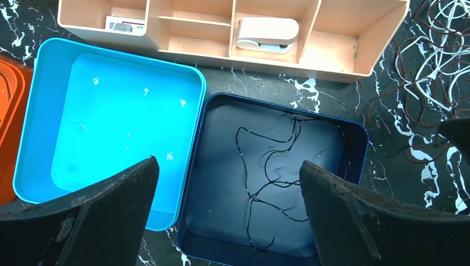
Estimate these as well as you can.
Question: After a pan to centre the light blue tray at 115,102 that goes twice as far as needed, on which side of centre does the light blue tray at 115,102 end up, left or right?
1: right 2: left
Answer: 1

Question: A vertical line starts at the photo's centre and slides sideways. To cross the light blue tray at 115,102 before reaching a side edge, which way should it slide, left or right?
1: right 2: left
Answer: 2

